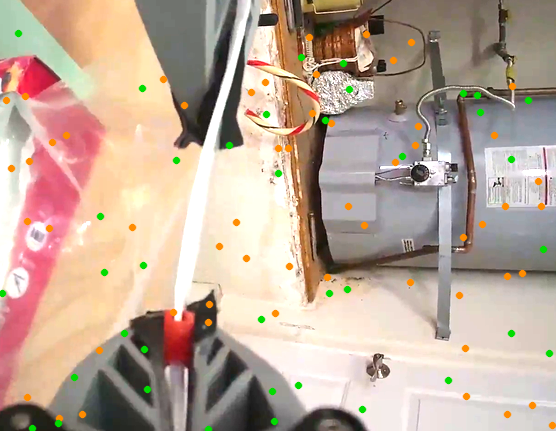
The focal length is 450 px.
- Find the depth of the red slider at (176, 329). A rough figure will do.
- about 0.1m
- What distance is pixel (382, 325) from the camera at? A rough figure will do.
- about 1.6m
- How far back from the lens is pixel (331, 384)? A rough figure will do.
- about 1.4m
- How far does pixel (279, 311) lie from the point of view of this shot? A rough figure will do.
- about 1.7m
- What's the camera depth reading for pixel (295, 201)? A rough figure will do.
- about 1.5m
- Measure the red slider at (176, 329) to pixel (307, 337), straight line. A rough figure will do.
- about 1.6m
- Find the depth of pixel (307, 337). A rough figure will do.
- about 1.6m
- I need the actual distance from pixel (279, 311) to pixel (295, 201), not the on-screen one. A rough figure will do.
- about 0.5m
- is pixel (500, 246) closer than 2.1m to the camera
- yes
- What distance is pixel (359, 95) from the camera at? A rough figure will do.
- about 1.7m
